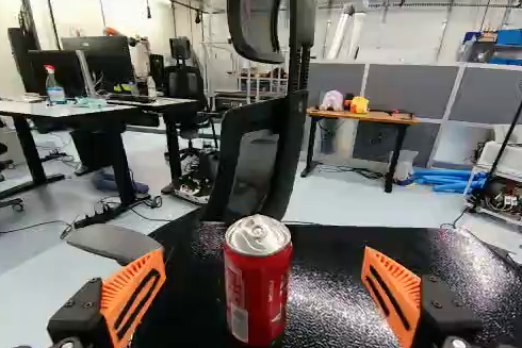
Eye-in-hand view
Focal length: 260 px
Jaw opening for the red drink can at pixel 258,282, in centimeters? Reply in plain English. For the red drink can at pixel 258,282, the width is 5.1 centimeters.
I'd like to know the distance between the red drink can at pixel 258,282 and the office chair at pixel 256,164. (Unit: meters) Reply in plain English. The distance separating the red drink can at pixel 258,282 and the office chair at pixel 256,164 is roughly 0.359 meters.
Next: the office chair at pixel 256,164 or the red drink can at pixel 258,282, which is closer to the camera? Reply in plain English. For the office chair at pixel 256,164 versus the red drink can at pixel 258,282, closer to the camera is the red drink can.
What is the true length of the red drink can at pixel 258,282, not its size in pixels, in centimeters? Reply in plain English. The true length of the red drink can at pixel 258,282, not its pixel size, is 11.9 centimeters.
